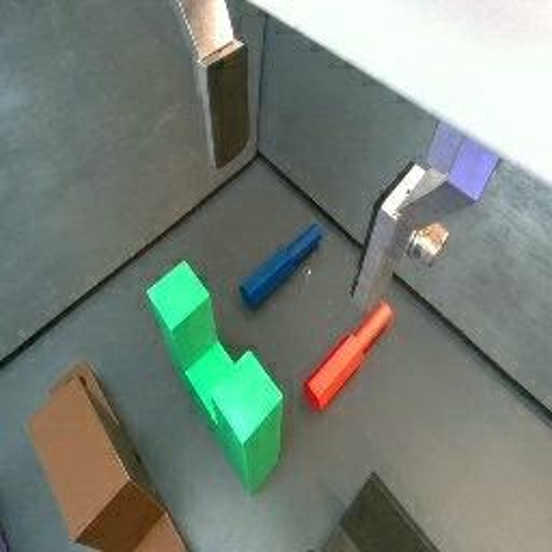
sensor-to-point (x=311, y=57) distance: 12.9 in
point (x=384, y=143) vs point (x=330, y=192) nearer: point (x=384, y=143)
sensor-to-point (x=333, y=292) distance: 13.5 in
point (x=152, y=29) z distance from camera: 13.9 in
estimated depth of point (x=402, y=343): 12.4 in
measured depth of point (x=341, y=279): 13.8 in
